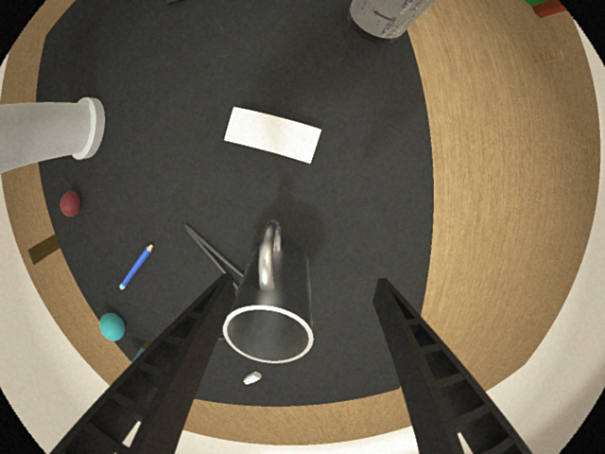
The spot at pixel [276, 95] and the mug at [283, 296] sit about 18.0 cm from each other.
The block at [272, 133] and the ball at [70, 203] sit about 32.6 cm from each other.
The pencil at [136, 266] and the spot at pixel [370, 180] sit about 32.5 cm from each other.
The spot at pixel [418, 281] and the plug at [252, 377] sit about 32.6 cm from each other.
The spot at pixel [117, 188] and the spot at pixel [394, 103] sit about 35.1 cm from each other.
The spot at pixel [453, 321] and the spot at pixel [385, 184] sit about 166.1 cm from each other.
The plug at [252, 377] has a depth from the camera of 31.5 cm.
